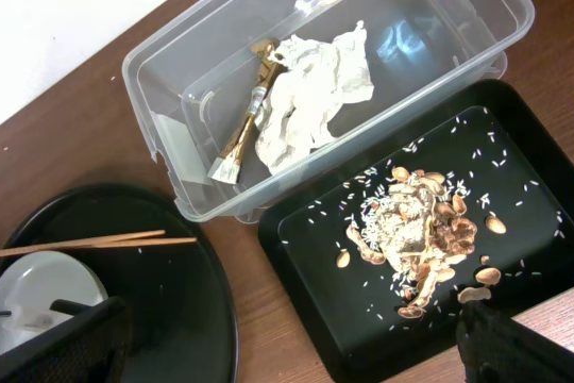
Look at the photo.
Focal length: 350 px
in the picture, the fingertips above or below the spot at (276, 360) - Above
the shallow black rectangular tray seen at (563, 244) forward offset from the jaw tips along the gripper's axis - 0.193 m
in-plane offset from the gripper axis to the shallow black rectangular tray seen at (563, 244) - 0.246 m to the right; 0.102 m down
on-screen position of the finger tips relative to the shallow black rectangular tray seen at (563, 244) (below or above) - Below
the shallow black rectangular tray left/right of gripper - Right
